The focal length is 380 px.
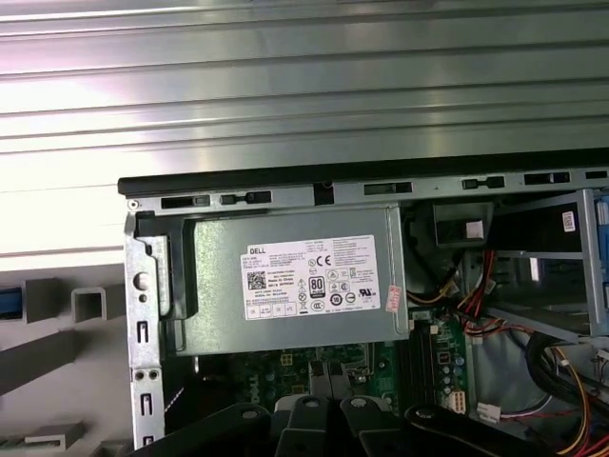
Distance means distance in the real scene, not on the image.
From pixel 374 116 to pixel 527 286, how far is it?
0.225 m

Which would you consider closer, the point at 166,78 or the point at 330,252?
the point at 330,252

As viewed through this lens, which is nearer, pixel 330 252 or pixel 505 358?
pixel 330 252

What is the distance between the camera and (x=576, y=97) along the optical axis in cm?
38.8

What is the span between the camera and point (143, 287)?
0.201m

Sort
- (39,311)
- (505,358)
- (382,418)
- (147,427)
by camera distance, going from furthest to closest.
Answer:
1. (505,358)
2. (39,311)
3. (147,427)
4. (382,418)

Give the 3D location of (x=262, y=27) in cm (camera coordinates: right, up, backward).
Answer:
(-4.3, 21.1, -38.3)

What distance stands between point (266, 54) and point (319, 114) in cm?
8.2

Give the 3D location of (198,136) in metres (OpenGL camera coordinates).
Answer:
(-0.107, 0.097, -0.377)

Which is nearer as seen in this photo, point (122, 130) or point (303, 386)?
point (303, 386)

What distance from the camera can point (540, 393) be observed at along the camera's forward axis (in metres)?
0.368

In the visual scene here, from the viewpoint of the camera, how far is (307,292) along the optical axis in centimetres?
21.5

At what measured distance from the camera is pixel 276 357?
0.347 meters

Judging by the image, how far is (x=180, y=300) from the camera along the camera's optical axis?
0.204 meters

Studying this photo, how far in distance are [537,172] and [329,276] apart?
13.2 centimetres

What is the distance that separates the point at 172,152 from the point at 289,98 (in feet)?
0.426

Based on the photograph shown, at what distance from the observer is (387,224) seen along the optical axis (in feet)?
0.713

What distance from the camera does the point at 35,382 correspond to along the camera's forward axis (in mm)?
356

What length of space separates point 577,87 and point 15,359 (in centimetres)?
57.3

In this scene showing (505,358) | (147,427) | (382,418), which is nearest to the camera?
(382,418)

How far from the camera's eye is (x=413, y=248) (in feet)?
1.205

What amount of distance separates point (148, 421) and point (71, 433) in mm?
214

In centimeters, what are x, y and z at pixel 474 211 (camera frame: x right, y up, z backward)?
(10.1, 1.3, -22.3)
